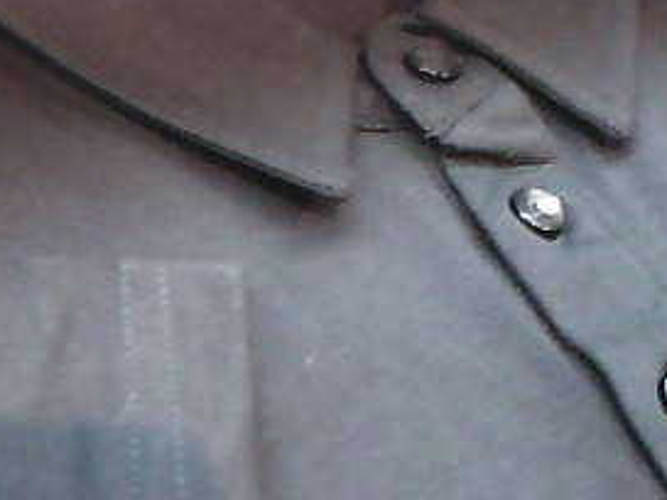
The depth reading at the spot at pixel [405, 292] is 0.200 m.
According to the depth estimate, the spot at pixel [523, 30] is 0.245 m from the camera.
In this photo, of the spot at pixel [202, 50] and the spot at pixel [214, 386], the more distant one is the spot at pixel [202, 50].
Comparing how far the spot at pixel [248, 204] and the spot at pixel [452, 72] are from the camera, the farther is the spot at pixel [452, 72].
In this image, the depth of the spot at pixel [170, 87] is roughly 0.202 m.
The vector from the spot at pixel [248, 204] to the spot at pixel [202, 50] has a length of 0.033 m.
